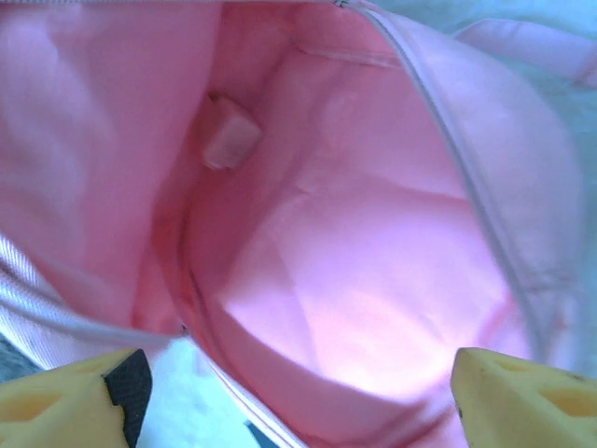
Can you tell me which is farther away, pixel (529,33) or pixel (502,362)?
Looks like pixel (529,33).
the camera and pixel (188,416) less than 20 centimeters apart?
no
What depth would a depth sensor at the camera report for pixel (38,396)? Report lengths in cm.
The camera is 7.0 centimeters from pixel (38,396).
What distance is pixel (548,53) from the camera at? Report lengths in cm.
Looks like 28.6 centimeters.
